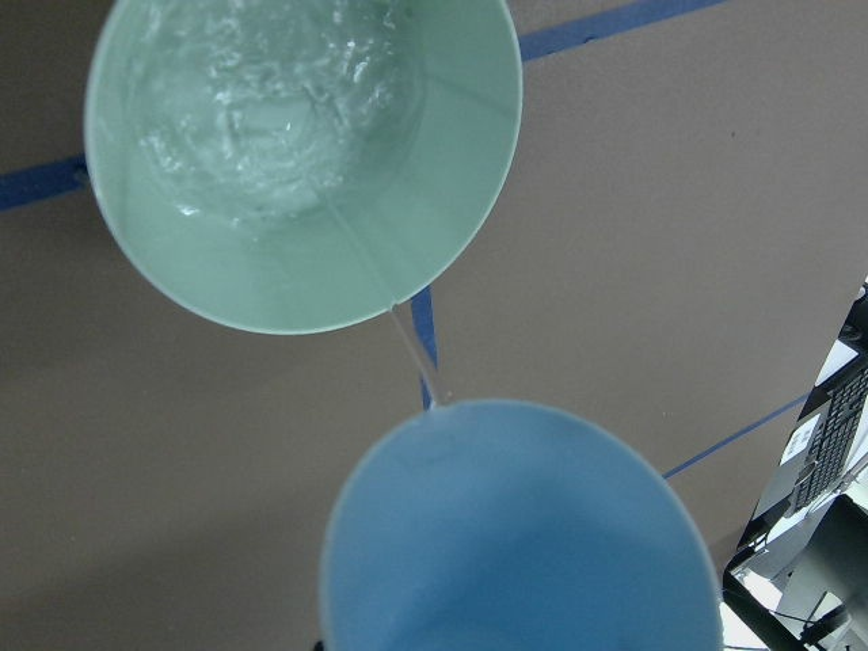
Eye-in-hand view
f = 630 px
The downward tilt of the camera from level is 43°.
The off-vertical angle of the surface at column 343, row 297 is 18°.
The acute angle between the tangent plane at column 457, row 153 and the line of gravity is 27°.
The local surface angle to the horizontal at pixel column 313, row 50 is 0°.
